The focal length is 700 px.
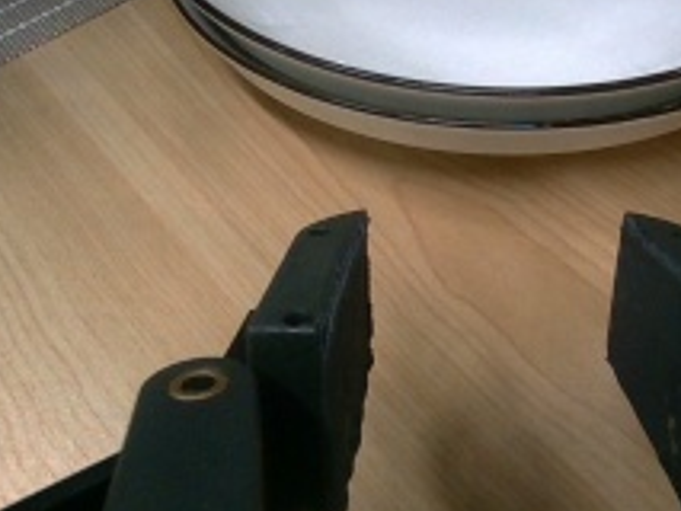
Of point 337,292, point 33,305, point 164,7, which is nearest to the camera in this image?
point 337,292

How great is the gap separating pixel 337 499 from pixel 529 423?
59 mm

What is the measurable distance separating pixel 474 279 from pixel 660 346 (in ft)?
0.221

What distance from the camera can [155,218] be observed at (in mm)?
169

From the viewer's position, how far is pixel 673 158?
15.6 centimetres

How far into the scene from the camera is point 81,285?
161mm

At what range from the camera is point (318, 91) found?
137 mm

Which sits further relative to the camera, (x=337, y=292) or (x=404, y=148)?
(x=404, y=148)

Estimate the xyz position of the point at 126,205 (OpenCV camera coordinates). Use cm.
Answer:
(-5.0, -1.2, 17.3)

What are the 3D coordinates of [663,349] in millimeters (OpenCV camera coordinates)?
(38, 11, 79)

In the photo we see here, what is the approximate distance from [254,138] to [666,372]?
0.125 meters

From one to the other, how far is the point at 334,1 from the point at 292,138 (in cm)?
4.1

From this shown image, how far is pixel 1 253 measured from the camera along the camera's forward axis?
0.170 metres

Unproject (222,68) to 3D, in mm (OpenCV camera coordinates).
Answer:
(-32, -52, 196)

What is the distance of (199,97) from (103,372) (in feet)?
0.262

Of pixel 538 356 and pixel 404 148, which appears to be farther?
pixel 404 148

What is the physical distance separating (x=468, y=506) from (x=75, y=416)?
0.256 ft

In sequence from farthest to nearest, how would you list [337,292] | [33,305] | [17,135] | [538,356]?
[17,135] → [33,305] → [538,356] → [337,292]

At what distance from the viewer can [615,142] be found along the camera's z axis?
0.131 metres

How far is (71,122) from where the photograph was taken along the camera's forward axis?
19.2 centimetres

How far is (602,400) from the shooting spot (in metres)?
0.127

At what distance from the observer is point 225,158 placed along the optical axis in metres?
0.177
